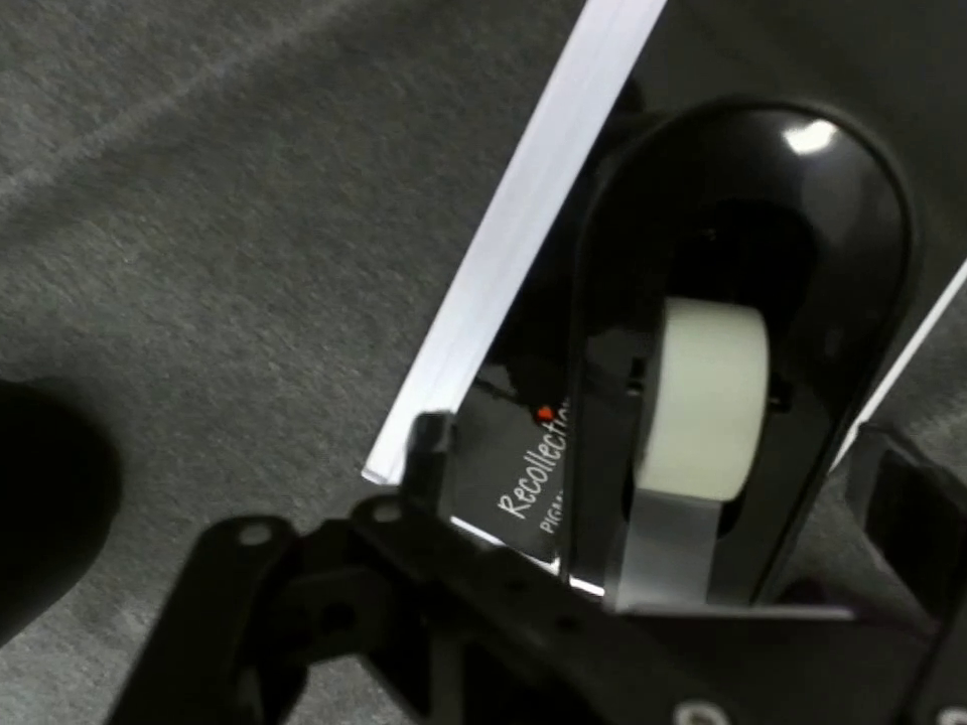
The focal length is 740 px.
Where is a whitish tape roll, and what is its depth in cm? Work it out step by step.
Position in the image: (699, 444)
Edges: (691, 496), (723, 304)
Apparent size = √((723 − 691)² + (496 − 304)²) = 195 px
True size ≈ 3.9 cm
Depth = focal length × true size ÷ apparent size = 740 × 3.9 ÷ 195 = 14.8 cm
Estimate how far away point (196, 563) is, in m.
0.100
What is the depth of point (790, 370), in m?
0.152
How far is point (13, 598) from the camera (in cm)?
20.5
